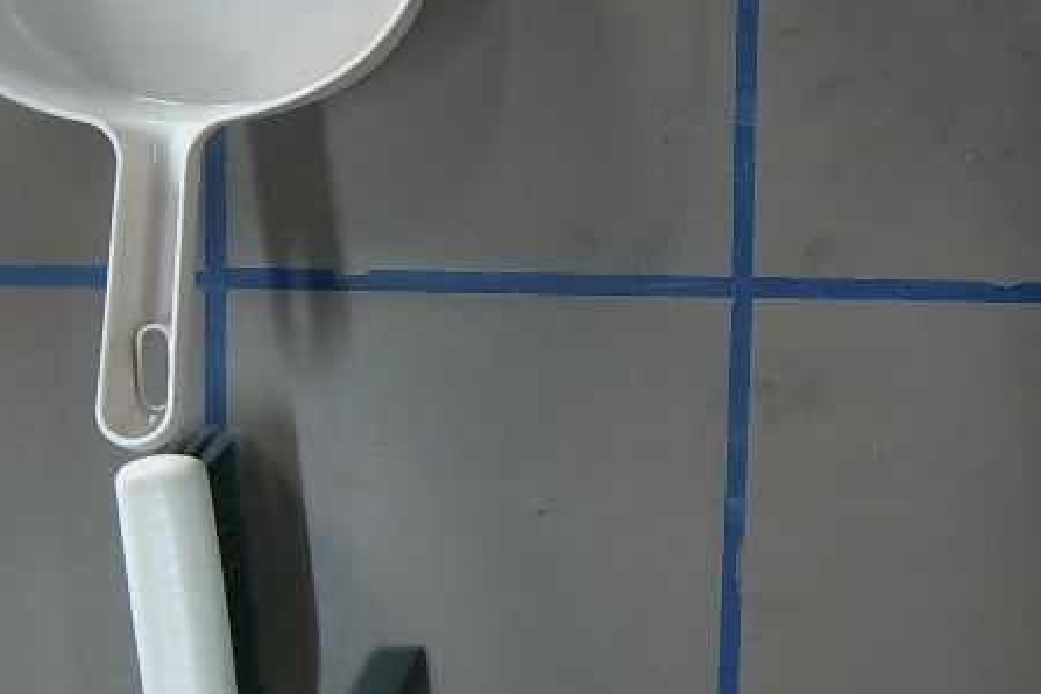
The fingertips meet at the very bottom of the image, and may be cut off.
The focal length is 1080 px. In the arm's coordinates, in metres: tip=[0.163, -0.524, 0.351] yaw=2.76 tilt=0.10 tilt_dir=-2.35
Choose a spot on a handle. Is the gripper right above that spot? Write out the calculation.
Handle: pixel (159, 180)
Spot straight below the gripper: (674, 397)
Gap right in the image ≈ -0.212 m
Gap up in the image ≈ 0.100 m
Image right, in the arm's axes = (cos(yaw), sin(yaw)) = (cos(2.76), sin(2.76)) = (-0.928, 0.372)
Image up, in the arm's axes = (-sin(yaw), cos(yaw)) = (-0.372, -0.928)
Move = gap right · image right + gap up · image up = -0.212 · (-0.928, 0.372) + 0.100 · (-0.372, -0.928) = (0.160, -0.172) m
New position = tip + move = (0.163, -0.524) + (0.160, -0.172) = (0.323, -0.696) m
Distance to move = √(0.160² + (-0.172)²) = 0.235 m
Lined up (within 0.02 m)? 0.235 ≥ 0.02, so no
